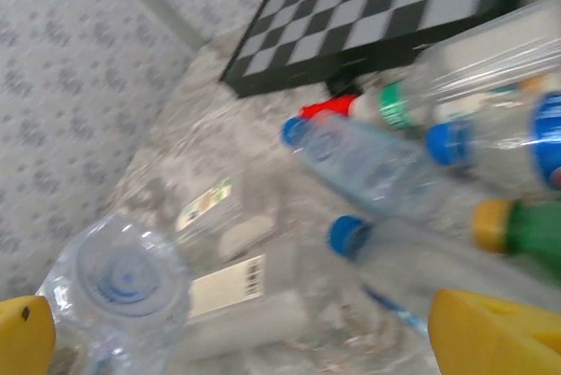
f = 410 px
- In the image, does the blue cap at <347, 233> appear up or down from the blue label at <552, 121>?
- down
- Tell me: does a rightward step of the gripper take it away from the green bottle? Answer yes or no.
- no
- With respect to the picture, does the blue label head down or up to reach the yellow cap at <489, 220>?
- down
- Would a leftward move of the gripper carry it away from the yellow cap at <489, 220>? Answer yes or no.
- yes
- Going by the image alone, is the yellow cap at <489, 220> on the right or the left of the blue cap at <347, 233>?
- right
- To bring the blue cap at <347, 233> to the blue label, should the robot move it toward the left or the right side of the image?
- right
